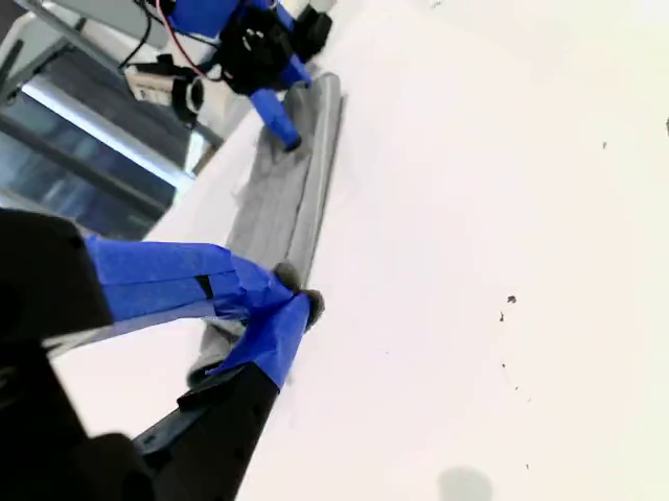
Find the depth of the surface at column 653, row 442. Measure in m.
About 0.144 m.

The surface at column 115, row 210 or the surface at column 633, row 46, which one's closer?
The surface at column 633, row 46.

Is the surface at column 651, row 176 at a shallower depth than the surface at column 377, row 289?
Yes.

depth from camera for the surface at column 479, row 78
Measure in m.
About 0.301 m.

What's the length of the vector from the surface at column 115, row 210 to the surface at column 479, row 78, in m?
About 2.713 m.

